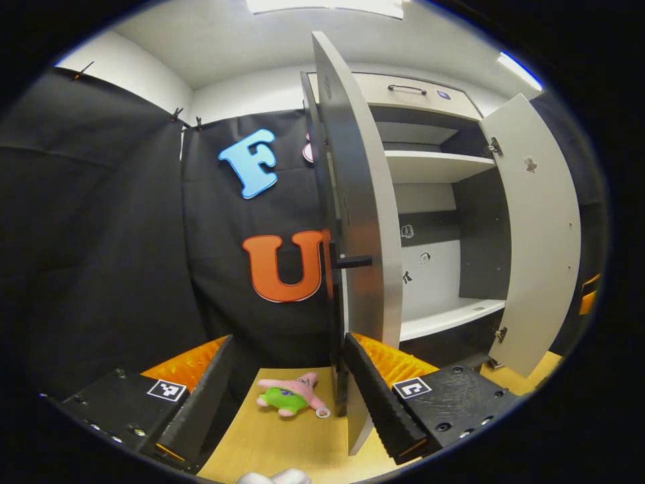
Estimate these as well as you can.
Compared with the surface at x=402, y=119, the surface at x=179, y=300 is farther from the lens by sixteen centimetres.
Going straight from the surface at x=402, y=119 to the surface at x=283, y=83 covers one hundred fourteen centimetres.
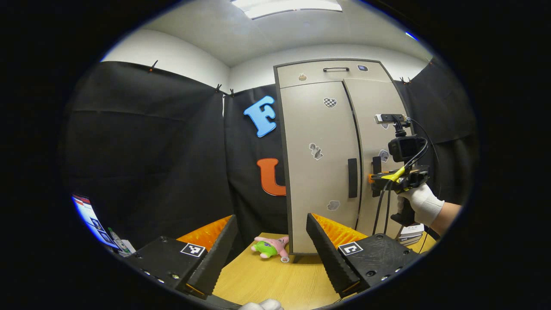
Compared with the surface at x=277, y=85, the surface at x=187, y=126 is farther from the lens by twenty-three centimetres.
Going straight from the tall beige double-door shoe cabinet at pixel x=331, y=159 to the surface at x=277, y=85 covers thirty-eight centimetres.
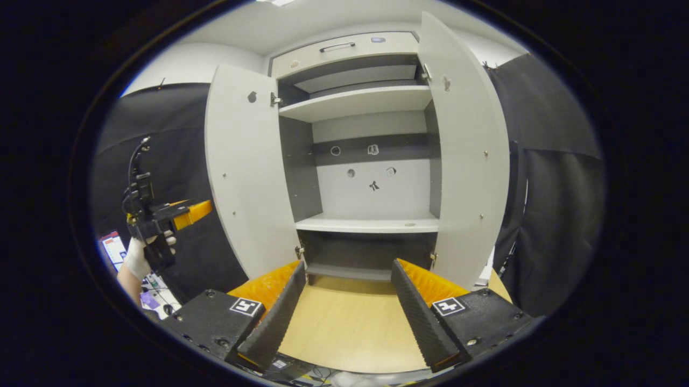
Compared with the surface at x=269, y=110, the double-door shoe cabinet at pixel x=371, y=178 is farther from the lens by thirty centimetres.
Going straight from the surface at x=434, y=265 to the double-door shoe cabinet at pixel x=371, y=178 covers forty-seven centimetres.
